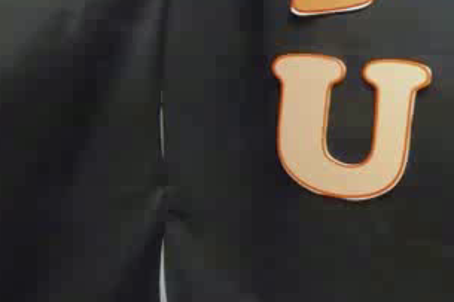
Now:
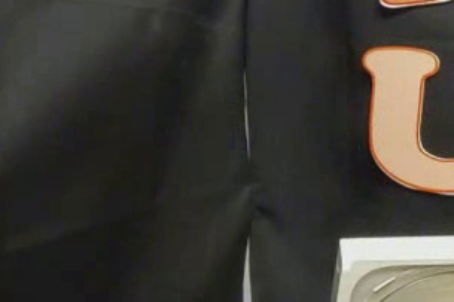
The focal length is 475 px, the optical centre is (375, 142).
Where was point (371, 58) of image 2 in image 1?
[281, 65]
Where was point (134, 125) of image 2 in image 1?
[48, 125]
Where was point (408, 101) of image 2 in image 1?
[315, 107]
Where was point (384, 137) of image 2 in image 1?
[292, 142]
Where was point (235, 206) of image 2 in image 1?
[147, 208]
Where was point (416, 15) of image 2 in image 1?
[326, 23]
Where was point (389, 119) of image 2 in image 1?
[296, 125]
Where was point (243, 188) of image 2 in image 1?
[155, 191]
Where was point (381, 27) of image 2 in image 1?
[293, 34]
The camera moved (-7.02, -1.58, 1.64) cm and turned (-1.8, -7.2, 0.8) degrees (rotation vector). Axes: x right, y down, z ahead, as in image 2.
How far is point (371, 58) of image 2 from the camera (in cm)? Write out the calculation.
In image 1: (281, 65)
Lens distortion: too large to triangulate
Depth by eye ~ 94.2 cm
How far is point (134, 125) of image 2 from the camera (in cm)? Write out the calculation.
In image 1: (48, 125)
Lens distortion: too large to triangulate
Depth by eye ~ 73.2 cm
